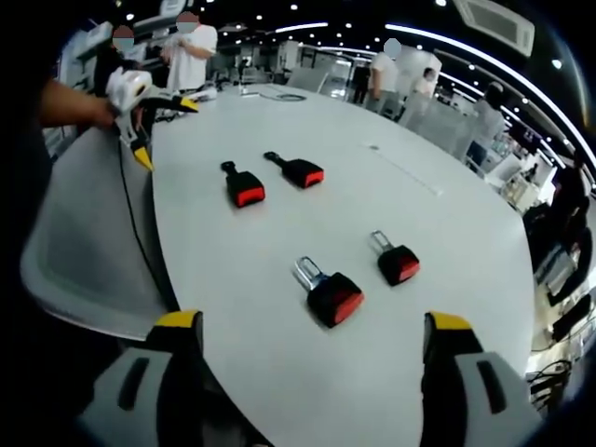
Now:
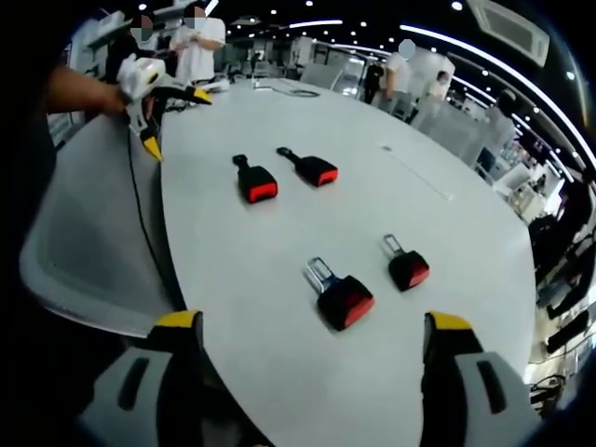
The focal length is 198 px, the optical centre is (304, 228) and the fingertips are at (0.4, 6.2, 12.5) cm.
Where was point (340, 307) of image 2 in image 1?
[329, 303]
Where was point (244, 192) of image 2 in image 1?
[232, 197]
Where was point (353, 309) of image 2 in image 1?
[342, 305]
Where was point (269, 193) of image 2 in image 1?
[257, 197]
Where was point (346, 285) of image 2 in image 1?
[335, 282]
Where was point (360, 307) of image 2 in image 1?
[350, 303]
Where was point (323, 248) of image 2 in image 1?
[311, 247]
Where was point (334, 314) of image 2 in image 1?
[324, 311]
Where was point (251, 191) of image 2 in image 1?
[240, 195]
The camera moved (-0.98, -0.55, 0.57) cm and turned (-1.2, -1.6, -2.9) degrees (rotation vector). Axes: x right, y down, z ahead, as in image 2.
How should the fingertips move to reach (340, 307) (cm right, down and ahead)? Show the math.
Same point in image 1: (329, 303)
Lens distortion: too large to triangulate
Estimated depth: about 18.3 cm
Right of the camera: about 3.5 cm
Down from the camera: about 7.8 cm
From the fingertips = (right, down, depth) - fingertips = (3.5, 7.8, 18.3) - (0.4, 6.2, 12.5) = (3.1, 1.6, 5.8) cm
If I closed now, would that point be between the fingertips? no
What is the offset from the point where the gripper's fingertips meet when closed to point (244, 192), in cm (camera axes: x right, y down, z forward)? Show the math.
Same point in image 1: (232, 197)
Lens distortion: small
With the camera's turn undone = (232, 197) rotated by (1.2, 1.6, 2.9) degrees = (240, 190)
Disparity in x = 240 - 244 = -4 px, too small to triangulate
Estimated depth: about 30.0 cm
Right of the camera: about -9.6 cm
Down from the camera: about -5.7 cm
From the fingertips = (right, down, depth) - fingertips = (-9.6, -5.7, 30.0) - (0.4, 6.2, 12.5) = (-10.0, -11.9, 17.5) cm
If I closed now, would that point be between the fingertips? no
